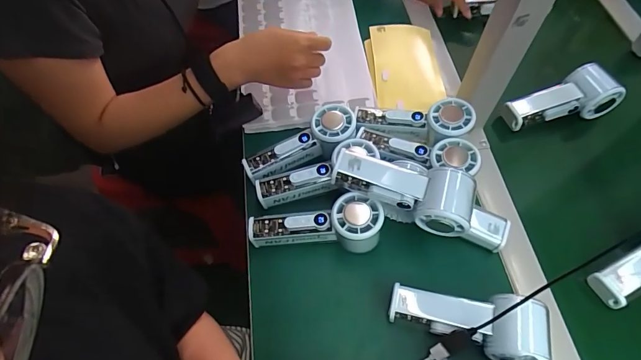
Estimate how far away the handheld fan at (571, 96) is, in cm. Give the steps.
Edge pixels: (510, 130), (616, 80)
Physical size ≈ 16.6 cm
Apparent size = √((616 - 510)² + (130 - 80)²) = 117 px
Focal length ≈ 380 px
Distance from the camera = focal length × physical size / apparent size = 380 × 16.6 / 117 = 53.9 cm
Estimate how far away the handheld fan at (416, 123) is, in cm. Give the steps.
Edge pixels: (357, 126), (476, 114)
Physical size ≈ 15.4 cm
Apparent size = √((476 - 357)² + (126 - 114)²) = 120 px
Distance from the camera = focal length × physical size / apparent size = 380 × 15.4 / 120 = 48.8 cm
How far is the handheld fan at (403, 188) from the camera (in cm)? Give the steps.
Edge pixels: (331, 180), (474, 205)
Physical size ≈ 15.8 cm
Apparent size = √((474 - 331)² + (205 - 180)²) = 145 px
Distance from the camera = focal length × physical size / apparent size = 380 × 15.8 / 145 = 41.4 cm
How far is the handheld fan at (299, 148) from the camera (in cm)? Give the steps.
Edge pixels: (247, 176), (353, 112)
Physical size ≈ 15.7 cm
Apparent size = √((353 - 247)² + (176 - 112)²) = 124 px
Distance from the camera = focal length × physical size / apparent size = 380 × 15.7 / 124 = 48.1 cm
